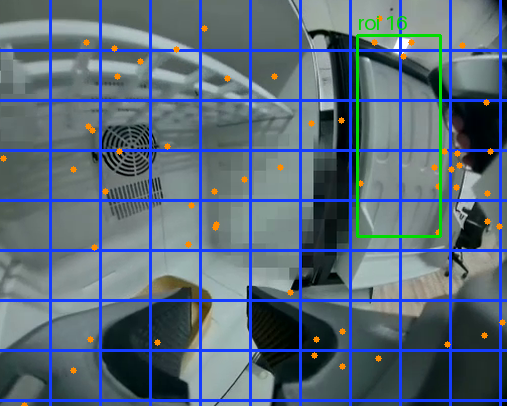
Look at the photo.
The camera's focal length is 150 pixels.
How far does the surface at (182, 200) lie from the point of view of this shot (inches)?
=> 10.6 in
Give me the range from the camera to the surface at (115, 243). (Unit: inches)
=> 6.4 in
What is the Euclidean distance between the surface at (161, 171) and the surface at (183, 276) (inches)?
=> 8.2 in
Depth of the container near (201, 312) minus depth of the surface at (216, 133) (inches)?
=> -4.2 in
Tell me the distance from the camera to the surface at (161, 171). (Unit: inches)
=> 8.7 in
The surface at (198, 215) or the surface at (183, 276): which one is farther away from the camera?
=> The surface at (198, 215)
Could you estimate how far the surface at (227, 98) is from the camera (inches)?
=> 5.2 in
